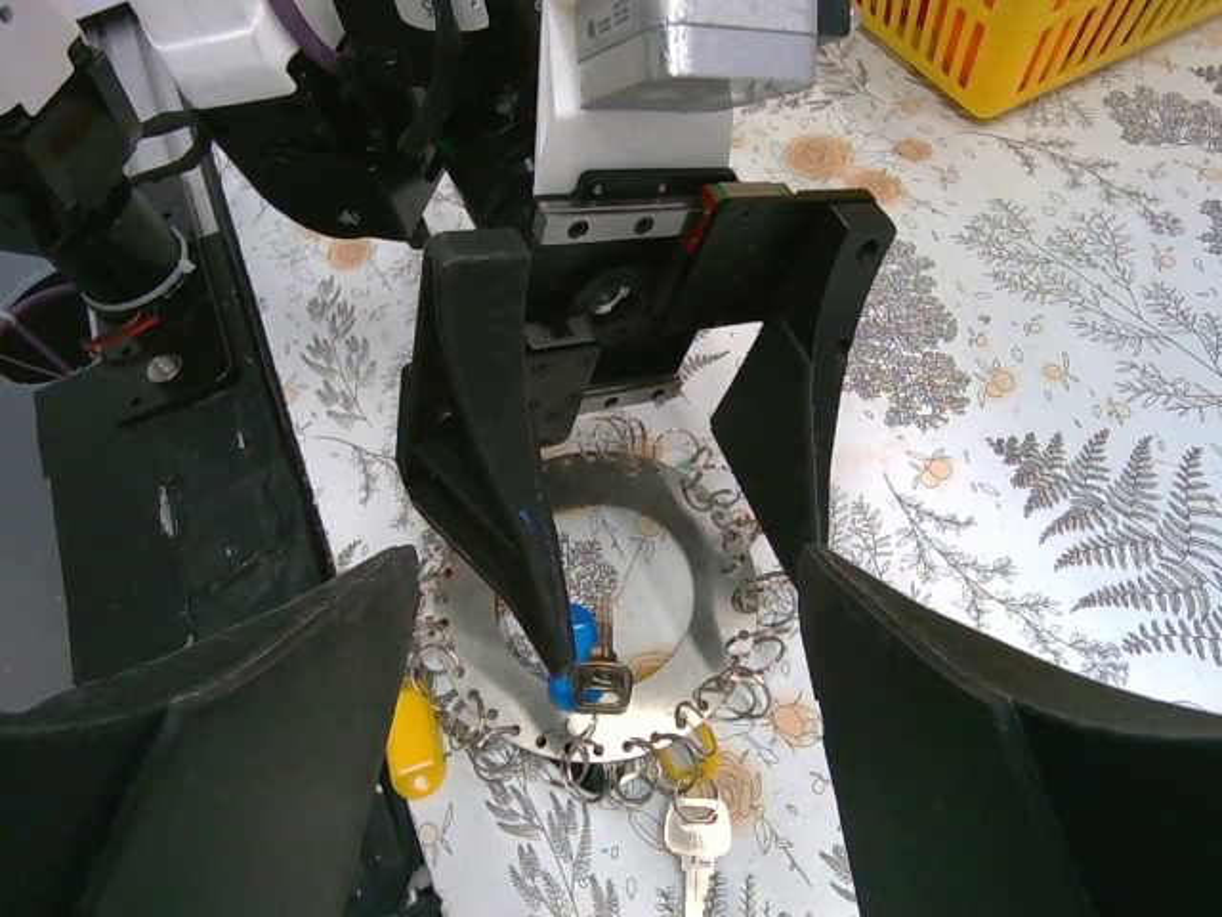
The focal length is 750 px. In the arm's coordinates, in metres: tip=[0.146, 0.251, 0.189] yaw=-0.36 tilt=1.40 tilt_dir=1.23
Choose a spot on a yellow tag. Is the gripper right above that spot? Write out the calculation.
Yellow tag: pixel (680, 765)
Where the gripper would land: (658, 732)
Offset right in the picture: about 0.009 m
Offset up in the picture: about -0.012 m
Picture right, in the arm's axes = (cos(yaw), sin(yaw)) = (cos(-0.36), sin(-0.36)) = (0.936, -0.352)
Picture up, in the arm's axes = (-sin(yaw), cos(yaw)) = (0.352, 0.936)
Move = offset right * picture right + offset up * picture up = 0.009 * (0.936, -0.352) + (-0.012) * (0.352, 0.936) = (0.004, -0.014) m
Target = tip + move = (0.146, 0.251) + (0.004, -0.014) = (0.150, 0.237) m
Distance to move = sqrt(0.004^2 + (-0.014)^2) = 0.015 m
Lined up (within 0.02 m)? 0.015 < 0.02, so yes
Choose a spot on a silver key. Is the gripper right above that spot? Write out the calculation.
Silver key: pixel (697, 822)
Where the gripper would land: (658, 732)
Offset right in the picture: about 0.014 m
Offset up in the picture: about -0.032 m
Picture right, in the arm's axes = (cos(yaw), sin(yaw)) = (cos(-0.36), sin(-0.36)) = (0.936, -0.352)
Picture up, in the arm's axes = (-sin(yaw), cos(yaw)) = (0.352, 0.936)
Move = offset right * picture right + offset up * picture up = 0.014 * (0.936, -0.352) + (-0.032) * (0.352, 0.936) = (0.002, -0.035) m
Target = tip + move = (0.146, 0.251) + (0.002, -0.035) = (0.148, 0.216) m
Distance to move = sqrt(0.002^2 + (-0.035)^2) = 0.035 m
Lined up (within 0.02 m)? 0.035 >= 0.02, so no
